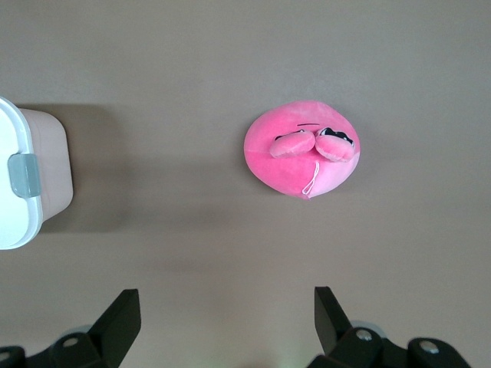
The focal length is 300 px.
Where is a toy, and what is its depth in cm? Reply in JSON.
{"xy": [301, 146], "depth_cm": 38.2}
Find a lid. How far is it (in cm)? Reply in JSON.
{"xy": [21, 212], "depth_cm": 43.7}
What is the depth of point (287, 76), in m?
0.535
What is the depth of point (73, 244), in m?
0.611
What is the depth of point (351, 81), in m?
0.533
